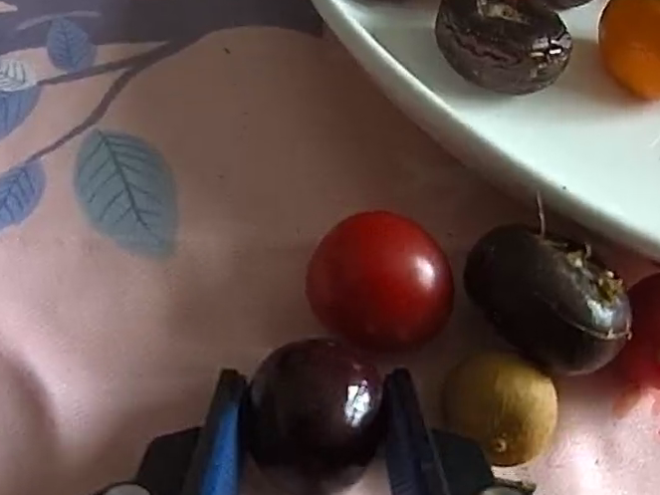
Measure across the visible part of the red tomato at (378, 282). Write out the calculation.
Real span ≈ 3.1 cm
Edge pixels: (328, 232), (434, 338)
Apparent span = sqrt((434 - 328)^2 + (338 - 232)^2) = 150 px
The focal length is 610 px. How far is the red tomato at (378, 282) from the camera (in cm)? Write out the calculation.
Distance from the camera = focal length * real span / apparent span = 610 * 3.1 / 150 = 12.6 cm
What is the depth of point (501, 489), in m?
0.081
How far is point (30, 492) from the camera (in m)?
0.111
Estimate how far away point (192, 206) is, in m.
0.154
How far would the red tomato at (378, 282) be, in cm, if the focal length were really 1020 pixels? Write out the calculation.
Distance from the camera = focal length * real span / apparent span = 1020 * 3.1 / 150 = 21.1 cm
